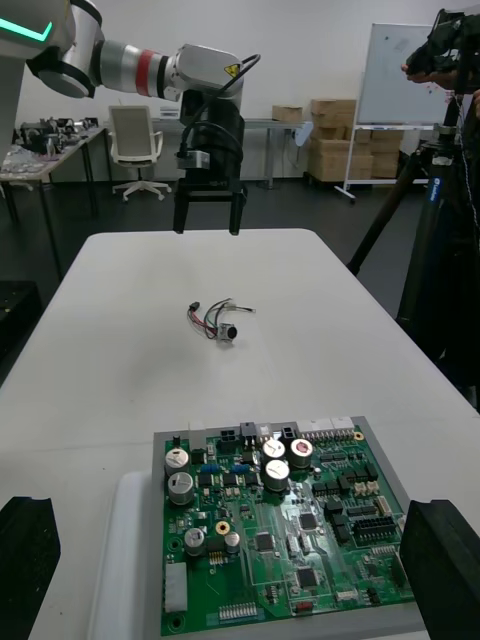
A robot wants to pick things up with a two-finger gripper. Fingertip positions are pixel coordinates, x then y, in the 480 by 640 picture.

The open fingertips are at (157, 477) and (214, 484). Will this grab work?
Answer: No

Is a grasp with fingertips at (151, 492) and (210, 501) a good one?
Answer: Yes

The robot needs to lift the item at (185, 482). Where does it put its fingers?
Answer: [[154, 497], [207, 489]]

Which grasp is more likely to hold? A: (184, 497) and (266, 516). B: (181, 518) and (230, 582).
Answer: B

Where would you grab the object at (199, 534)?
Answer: [[163, 541], [261, 550]]

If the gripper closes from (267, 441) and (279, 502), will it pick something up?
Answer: Yes

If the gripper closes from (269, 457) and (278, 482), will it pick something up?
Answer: No

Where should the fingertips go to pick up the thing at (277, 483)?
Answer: [[268, 434], [278, 511]]

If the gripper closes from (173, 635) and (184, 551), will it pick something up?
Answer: No

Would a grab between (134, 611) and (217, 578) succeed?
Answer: Yes

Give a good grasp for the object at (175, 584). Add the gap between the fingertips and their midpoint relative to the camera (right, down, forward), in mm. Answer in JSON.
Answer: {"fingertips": [[148, 591], [206, 587]], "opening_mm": 34, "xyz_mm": [-34, 161, 233]}

